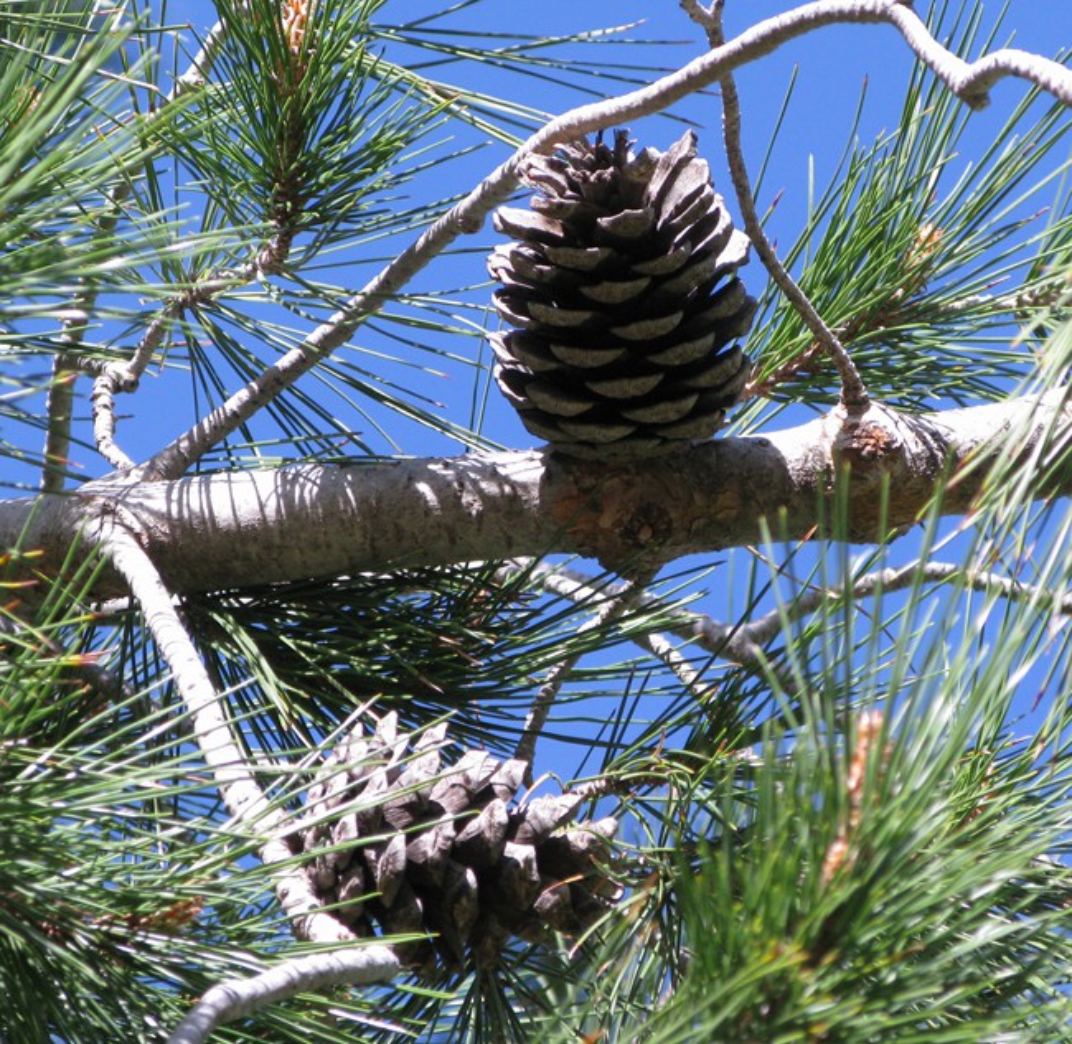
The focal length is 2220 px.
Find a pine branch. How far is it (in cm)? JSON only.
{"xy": [553, 497], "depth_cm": 83.6}
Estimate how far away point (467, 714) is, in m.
0.87
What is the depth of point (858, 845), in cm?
58.3
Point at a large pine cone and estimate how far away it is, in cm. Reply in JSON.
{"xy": [620, 302], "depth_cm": 82.3}
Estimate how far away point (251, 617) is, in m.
0.86
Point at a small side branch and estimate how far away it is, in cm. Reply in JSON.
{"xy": [774, 620], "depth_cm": 97.6}
